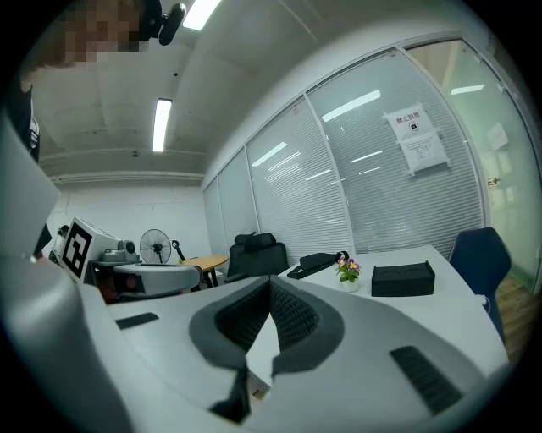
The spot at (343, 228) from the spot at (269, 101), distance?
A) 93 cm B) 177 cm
B
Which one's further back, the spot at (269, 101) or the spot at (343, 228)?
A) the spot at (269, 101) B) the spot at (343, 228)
A
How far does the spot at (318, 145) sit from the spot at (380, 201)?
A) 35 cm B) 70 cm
B
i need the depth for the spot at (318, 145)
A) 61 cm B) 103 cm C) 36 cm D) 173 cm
B
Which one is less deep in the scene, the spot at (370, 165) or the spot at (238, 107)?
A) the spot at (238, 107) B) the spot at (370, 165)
B
